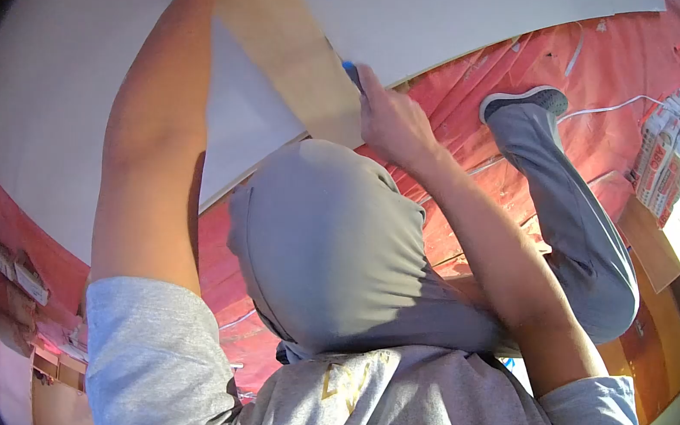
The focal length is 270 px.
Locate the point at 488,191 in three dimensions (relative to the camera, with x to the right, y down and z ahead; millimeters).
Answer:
(437, -66, 694)

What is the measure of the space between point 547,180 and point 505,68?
0.849 feet

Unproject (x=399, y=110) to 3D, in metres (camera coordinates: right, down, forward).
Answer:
(0.072, -0.127, 0.306)

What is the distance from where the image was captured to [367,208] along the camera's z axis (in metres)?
0.17

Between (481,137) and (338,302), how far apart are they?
562mm

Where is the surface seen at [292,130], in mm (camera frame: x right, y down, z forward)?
(-94, -160, 494)

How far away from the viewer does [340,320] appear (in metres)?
0.20

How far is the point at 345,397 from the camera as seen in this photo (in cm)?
16.2

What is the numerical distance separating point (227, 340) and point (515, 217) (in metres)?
1.50

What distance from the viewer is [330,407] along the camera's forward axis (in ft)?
0.48

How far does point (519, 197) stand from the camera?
2.436 ft

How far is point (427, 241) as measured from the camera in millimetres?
913

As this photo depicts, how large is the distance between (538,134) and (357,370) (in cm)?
49.0

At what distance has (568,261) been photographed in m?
0.30

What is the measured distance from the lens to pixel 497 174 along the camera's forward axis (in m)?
0.65

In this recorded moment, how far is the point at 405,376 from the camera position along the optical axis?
20.5 cm
